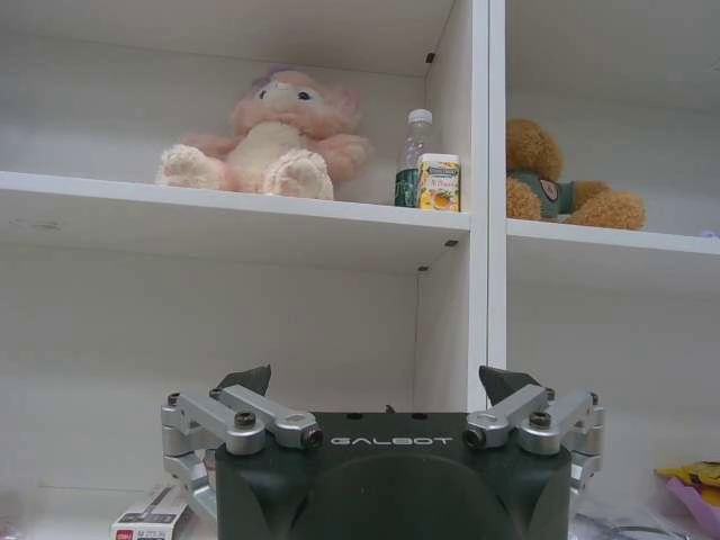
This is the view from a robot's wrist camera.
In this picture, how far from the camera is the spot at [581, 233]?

Roughly 0.453 meters.

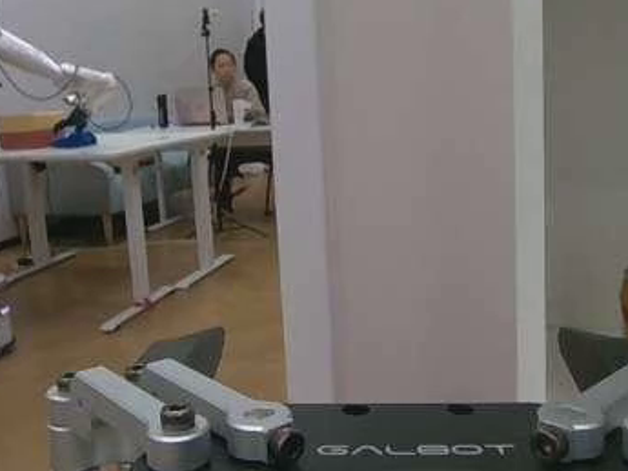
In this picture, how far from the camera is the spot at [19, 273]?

Roughly 3.927 meters.

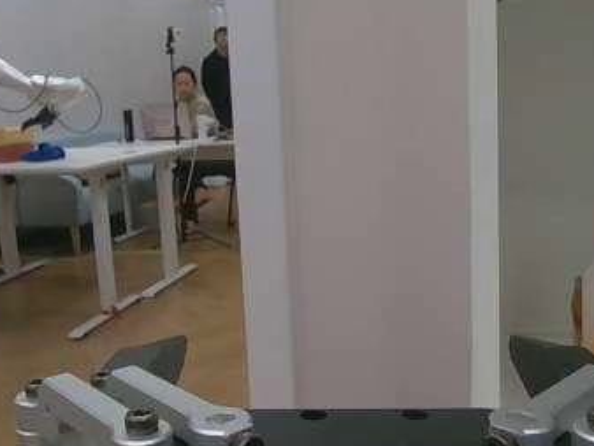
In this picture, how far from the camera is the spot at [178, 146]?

Roughly 3.884 meters.

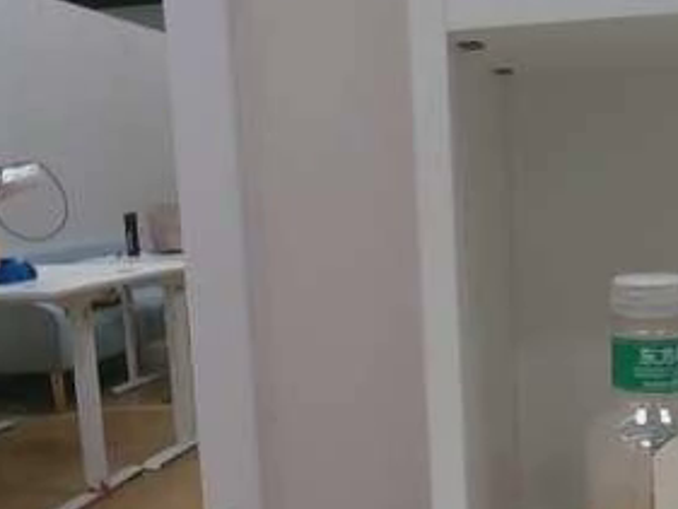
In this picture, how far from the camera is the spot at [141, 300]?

Roughly 5.386 meters.

